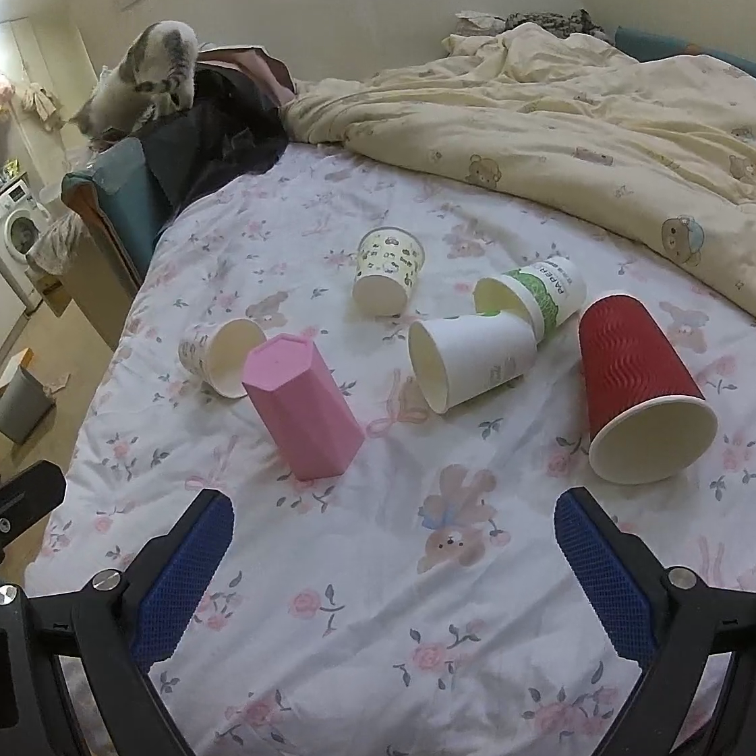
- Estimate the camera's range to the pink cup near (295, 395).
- Roughly 25 cm
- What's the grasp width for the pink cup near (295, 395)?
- Roughly 5 cm
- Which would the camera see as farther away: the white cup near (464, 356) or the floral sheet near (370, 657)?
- The white cup
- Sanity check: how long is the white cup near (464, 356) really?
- Roughly 10 cm
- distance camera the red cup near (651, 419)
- Roughly 21 cm
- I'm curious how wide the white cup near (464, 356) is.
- Roughly 6 cm
